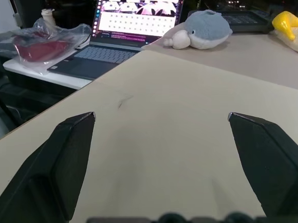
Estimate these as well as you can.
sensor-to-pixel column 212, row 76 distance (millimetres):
307
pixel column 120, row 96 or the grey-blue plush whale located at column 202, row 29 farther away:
grey-blue plush whale located at column 202, row 29
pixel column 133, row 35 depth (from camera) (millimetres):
660
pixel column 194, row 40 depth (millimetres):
362
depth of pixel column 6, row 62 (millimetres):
586
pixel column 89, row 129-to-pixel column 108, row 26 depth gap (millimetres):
570
